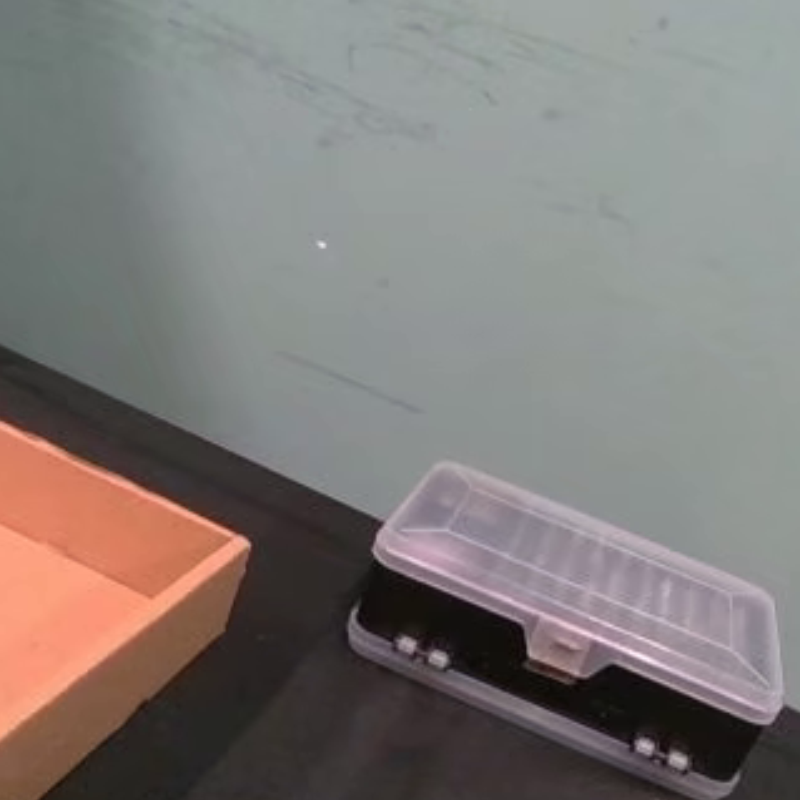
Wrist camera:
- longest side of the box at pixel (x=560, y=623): 0.151 metres
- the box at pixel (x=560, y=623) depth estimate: 0.346 metres
